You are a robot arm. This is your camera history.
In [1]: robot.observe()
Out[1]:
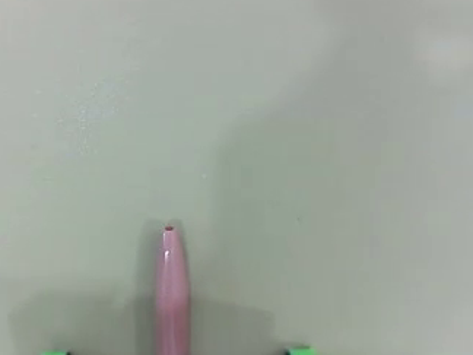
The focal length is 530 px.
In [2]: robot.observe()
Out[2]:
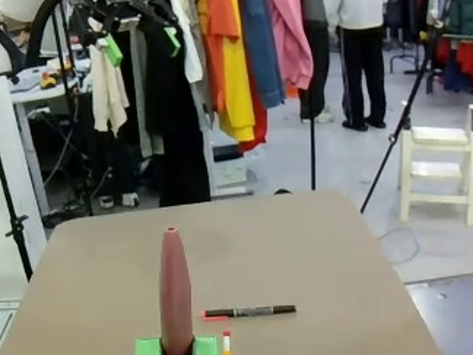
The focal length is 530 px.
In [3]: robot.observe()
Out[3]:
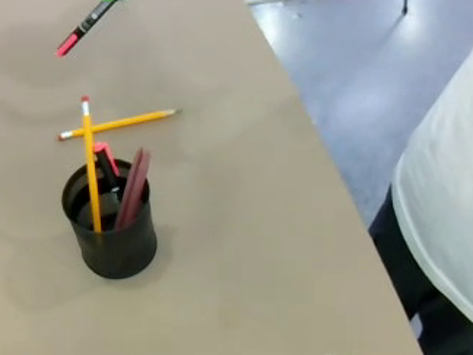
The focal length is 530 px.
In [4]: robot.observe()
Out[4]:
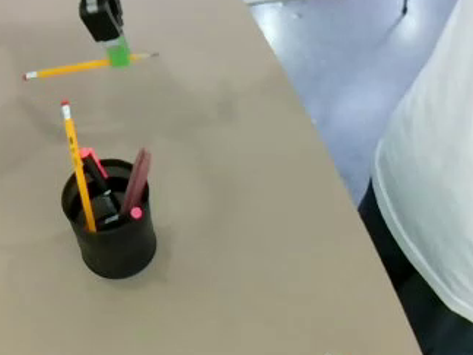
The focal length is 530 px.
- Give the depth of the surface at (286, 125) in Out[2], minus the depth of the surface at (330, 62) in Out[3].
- 91.1 inches.
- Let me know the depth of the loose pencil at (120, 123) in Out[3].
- 25.5 inches.
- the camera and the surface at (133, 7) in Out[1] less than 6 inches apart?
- Yes.
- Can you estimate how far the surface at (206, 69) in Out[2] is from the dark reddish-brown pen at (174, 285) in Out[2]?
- 75.7 inches.
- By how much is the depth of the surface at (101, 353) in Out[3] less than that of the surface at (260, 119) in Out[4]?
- 7.4 inches.
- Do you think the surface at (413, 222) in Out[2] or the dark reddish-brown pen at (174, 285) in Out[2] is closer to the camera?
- The dark reddish-brown pen at (174, 285) in Out[2].
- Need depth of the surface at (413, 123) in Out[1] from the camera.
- 5.1 inches.
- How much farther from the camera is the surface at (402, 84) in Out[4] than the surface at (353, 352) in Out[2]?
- 57.4 inches.
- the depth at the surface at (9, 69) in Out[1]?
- 4.7 inches.
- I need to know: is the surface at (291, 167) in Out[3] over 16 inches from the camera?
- Yes.
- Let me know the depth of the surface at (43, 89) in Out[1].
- 4.8 inches.
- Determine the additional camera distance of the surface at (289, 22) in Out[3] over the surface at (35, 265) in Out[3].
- 69.1 inches.
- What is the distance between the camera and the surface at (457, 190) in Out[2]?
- 118.8 inches.
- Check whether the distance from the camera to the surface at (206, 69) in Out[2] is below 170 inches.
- Yes.
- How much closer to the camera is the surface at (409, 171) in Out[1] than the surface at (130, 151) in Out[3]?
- 19.5 inches.
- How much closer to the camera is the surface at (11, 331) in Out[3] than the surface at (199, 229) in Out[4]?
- 3.3 inches.
